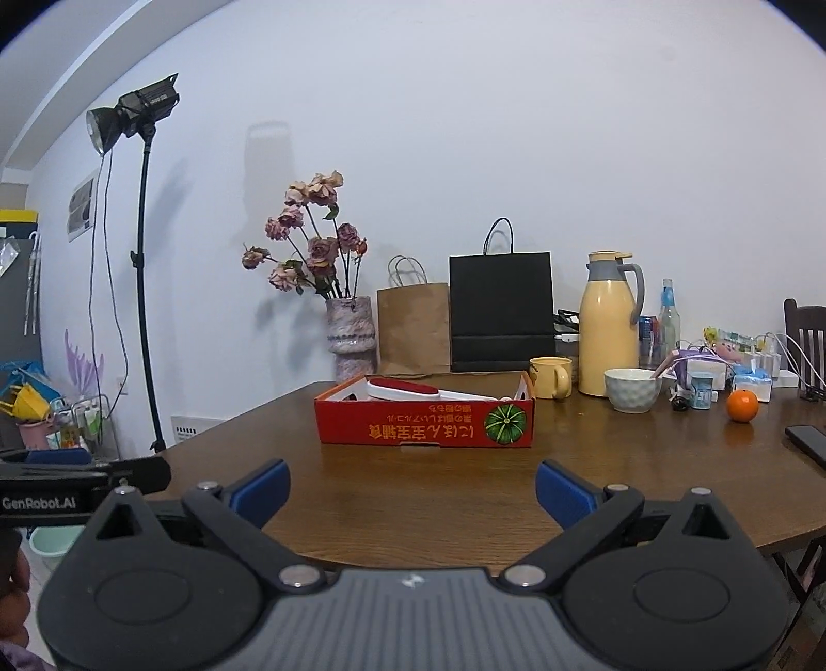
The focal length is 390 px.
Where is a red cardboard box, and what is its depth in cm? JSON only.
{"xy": [348, 415], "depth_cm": 56.5}
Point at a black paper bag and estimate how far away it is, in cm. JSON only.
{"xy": [500, 294], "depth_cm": 90.1}
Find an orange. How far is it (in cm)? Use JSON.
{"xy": [741, 404], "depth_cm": 48.1}
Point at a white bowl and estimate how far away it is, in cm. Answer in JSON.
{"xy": [632, 390], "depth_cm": 60.5}
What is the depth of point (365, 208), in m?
1.05
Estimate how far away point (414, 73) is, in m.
0.93
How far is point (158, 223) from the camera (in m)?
1.26
